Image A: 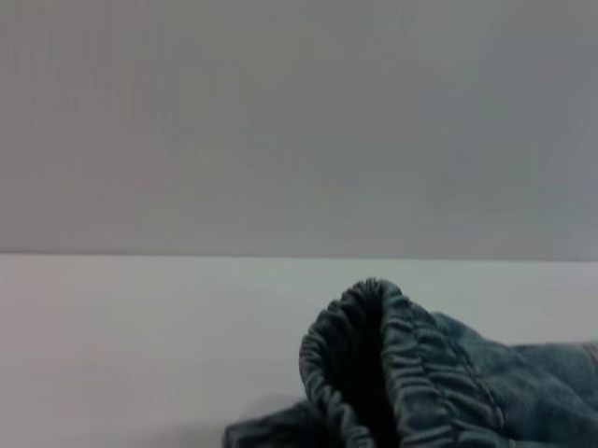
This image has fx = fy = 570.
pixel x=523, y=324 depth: 45 cm
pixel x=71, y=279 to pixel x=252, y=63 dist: 18 cm
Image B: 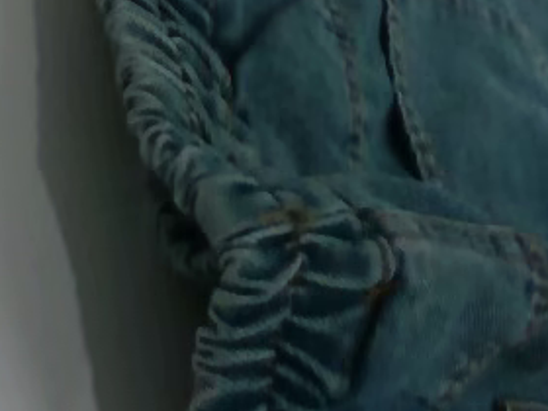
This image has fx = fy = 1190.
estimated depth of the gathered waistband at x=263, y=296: 24 cm
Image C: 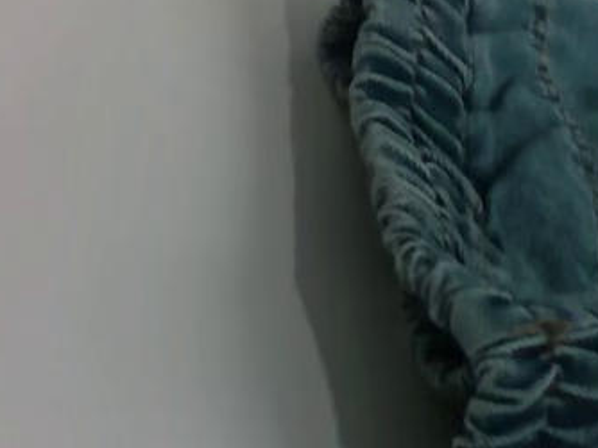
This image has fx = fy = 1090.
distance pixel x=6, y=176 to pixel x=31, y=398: 5 cm
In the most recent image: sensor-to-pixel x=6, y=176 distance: 21 cm
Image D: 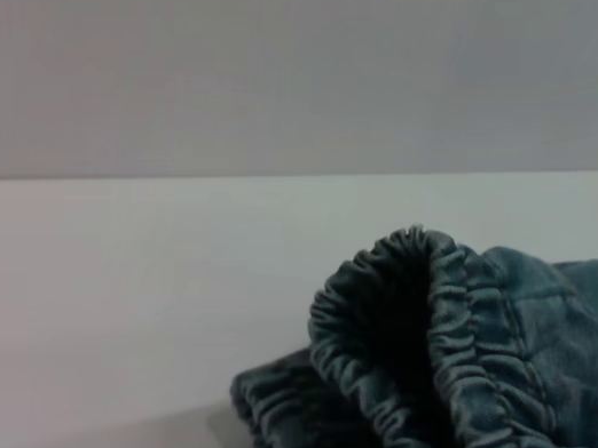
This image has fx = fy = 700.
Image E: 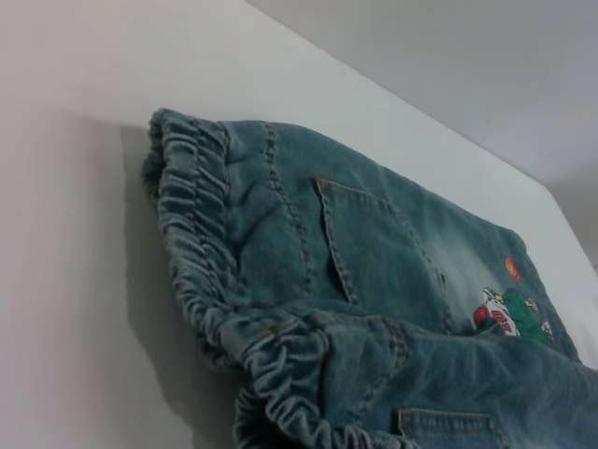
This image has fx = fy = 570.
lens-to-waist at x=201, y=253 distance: 25 cm
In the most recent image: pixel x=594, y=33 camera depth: 59 cm
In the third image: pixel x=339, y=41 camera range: 29 cm
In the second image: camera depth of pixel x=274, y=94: 31 cm
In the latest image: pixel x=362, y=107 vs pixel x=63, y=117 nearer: pixel x=63, y=117
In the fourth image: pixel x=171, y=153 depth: 42 cm
